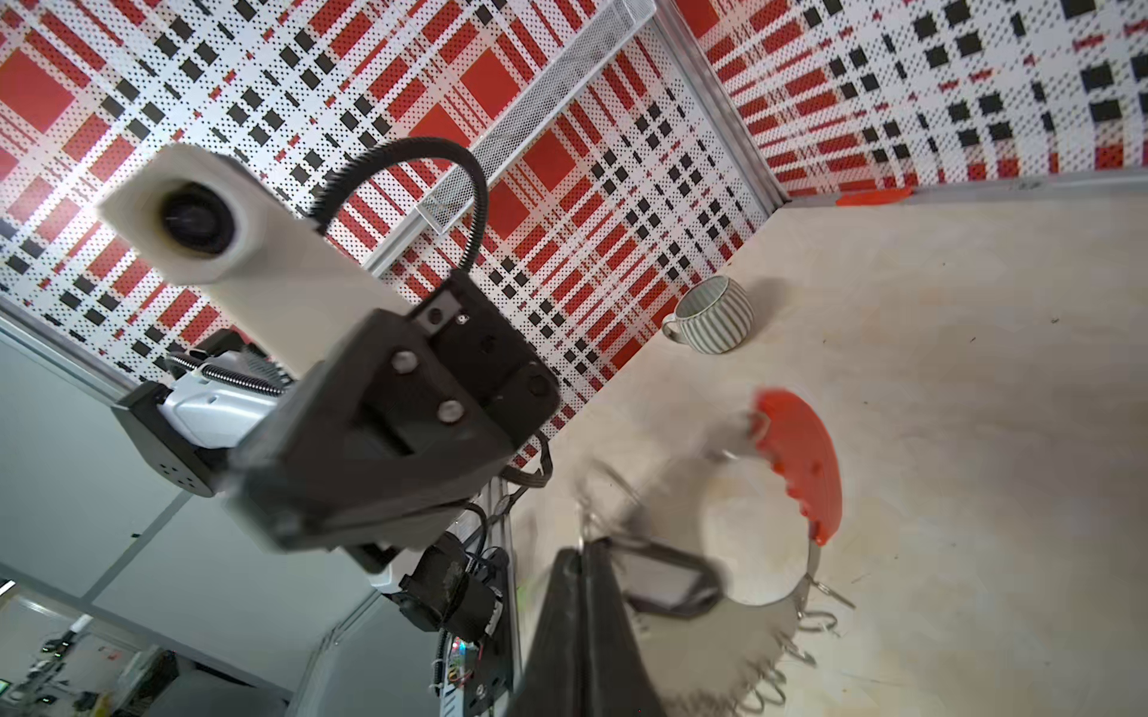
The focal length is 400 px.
If the photo were cut vertically halfway between the red segment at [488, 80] and the ribbed grey mug, would the red segment be on the right or left piece?

Left

Seen by the camera, which item is not farther right, the red segment or the ribbed grey mug?

The red segment

